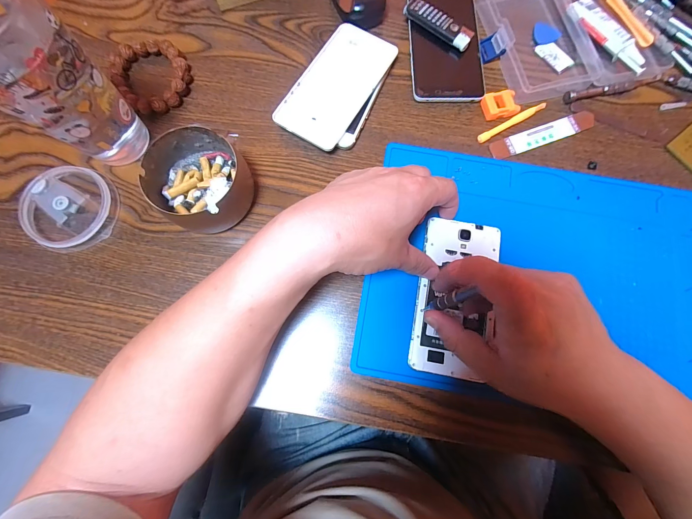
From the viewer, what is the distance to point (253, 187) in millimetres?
304

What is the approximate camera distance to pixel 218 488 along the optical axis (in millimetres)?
455

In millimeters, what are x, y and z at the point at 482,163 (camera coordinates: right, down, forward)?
(140, -98, 315)

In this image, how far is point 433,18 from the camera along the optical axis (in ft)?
1.100

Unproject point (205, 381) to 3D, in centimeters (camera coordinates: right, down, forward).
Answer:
(-9.2, 8.0, 20.2)

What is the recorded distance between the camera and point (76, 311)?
28.5cm

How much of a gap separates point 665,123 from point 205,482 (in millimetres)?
724

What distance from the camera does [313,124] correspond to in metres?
0.315

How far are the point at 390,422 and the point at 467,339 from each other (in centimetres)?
10.4

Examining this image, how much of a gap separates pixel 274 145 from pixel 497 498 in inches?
21.60

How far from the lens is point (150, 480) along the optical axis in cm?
20.7

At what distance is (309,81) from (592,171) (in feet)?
1.007

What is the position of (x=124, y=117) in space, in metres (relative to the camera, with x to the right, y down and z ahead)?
(-0.201, -0.129, 0.279)

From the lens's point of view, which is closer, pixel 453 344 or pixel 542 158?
pixel 453 344

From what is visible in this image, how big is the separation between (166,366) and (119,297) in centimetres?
14.0

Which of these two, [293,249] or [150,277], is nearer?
[293,249]

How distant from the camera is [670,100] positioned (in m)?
0.336

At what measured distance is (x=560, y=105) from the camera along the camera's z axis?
1.094 feet

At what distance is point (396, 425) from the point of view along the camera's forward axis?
10.42 inches

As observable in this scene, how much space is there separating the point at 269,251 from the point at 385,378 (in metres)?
0.157

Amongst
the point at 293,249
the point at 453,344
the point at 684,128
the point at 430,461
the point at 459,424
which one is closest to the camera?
the point at 293,249

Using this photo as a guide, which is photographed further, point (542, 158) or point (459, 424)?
point (542, 158)

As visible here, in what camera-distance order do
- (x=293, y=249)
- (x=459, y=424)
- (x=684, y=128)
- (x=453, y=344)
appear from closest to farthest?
1. (x=293, y=249)
2. (x=453, y=344)
3. (x=459, y=424)
4. (x=684, y=128)
